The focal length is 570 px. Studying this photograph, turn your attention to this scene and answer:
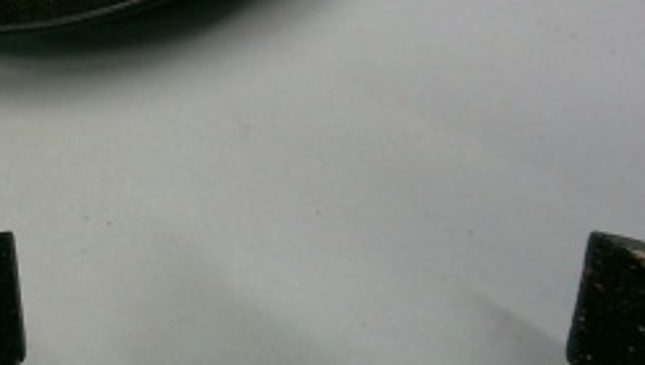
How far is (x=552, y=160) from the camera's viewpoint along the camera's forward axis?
0.14 metres

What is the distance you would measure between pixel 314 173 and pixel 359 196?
13mm

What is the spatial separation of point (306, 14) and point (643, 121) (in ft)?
0.31

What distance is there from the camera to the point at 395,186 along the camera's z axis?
137 mm

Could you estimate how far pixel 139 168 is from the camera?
14.6cm

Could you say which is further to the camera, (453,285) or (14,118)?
(14,118)

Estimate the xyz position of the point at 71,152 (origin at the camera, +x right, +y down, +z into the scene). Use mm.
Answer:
(-70, -8, 150)

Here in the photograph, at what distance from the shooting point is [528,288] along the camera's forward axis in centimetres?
12.1

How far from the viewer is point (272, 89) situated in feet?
0.52

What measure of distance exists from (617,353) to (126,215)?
10.6cm

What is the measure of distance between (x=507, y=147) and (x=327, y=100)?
46 millimetres

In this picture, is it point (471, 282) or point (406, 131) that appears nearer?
point (471, 282)

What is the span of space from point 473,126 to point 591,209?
32mm

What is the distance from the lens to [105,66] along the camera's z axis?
0.561 feet

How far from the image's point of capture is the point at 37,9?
0.16 meters

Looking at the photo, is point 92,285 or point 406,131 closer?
point 92,285

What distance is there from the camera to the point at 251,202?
0.14 m

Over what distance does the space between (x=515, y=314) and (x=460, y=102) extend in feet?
0.19

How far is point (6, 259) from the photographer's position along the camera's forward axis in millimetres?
71

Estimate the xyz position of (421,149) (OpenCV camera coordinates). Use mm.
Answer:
(24, -8, 143)

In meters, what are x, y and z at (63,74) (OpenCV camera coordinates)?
(-0.081, -0.034, 0.170)
